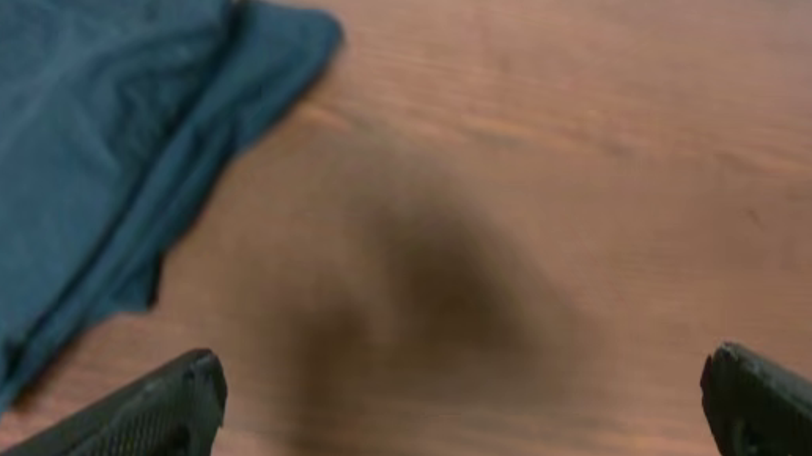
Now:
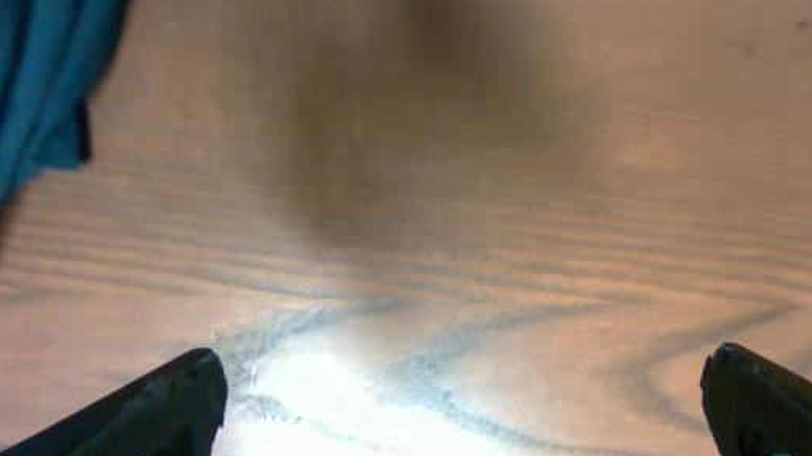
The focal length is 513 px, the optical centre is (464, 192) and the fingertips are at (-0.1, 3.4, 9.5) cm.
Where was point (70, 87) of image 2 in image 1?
[160, 237]
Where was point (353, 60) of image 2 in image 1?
[400, 229]
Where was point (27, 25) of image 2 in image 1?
[142, 183]
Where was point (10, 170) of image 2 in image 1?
[87, 306]
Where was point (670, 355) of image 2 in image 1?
out of view
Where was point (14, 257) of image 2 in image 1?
[54, 403]
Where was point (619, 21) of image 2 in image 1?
[628, 195]
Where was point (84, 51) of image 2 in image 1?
[179, 209]
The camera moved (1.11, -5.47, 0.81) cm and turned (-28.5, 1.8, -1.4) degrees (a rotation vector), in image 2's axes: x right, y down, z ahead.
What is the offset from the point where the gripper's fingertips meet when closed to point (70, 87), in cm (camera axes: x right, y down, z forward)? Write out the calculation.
Same point in image 1: (160, 237)
Lens distortion: small
Without the rotation = (160, 237) rotated by (28.5, -1.8, 1.4) degrees = (111, -42)
Parallax in y = -42 − 87 = -129 px
Pixels from centre = -42 − 192 = -234 px
Depth = (focal length × move down − pixels from centre × move ahead) ÷ parallax = (513 × (-5.47) − (-234) × 0.81) ÷ (-129) = (-2806.11 − (-189.54)) ÷ (-129) = -2616.57 ÷ (-129) = 20.3 cm
Right of the camera ≈ -15.8 cm
Down from the camera ≈ -4.2 cm
Offset = (right, down, depth) − fingertips = (-15.8, -4.2, 20.3) − (-0.1, 3.4, 9.5) = (-15.7, -7.6, 10.8) cm
Between the fingers? no
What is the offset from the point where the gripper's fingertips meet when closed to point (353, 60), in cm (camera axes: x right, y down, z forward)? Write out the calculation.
Same point in image 1: (400, 229)
Lens distortion: small
Without the rotation = (400, 229) rotated by (28.5, -1.8, 1.4) degrees = (379, -43)
Parallax in y = -43 − 60 = -103 px
Pixels from centre = -43 − 192 = -235 px
Depth = (focal length × move down − pixels from centre × move ahead) ÷ parallax = (513 × (-5.47) − (-235) × 0.81) ÷ (-103) = (-2806.11 − (-190.35)) ÷ (-103) = -2615.76 ÷ (-103) = 25.4 cm
Right of the camera = (x − centre x) × depth ÷ focal length = (353 − 464) × 25.4 ÷ 513 = -5.5 cm
Down from the camera = (y − centre y) × depth ÷ focal length = (60 − 192) × 25.4 ÷ 513 = -6.5 cm
Offset = (right, down, depth) − fingertips = (-5.5, -6.5, 25.4) − (-0.1, 3.4, 9.5) = (-5.4, -9.9, 15.9) cm
Between the fingers? no
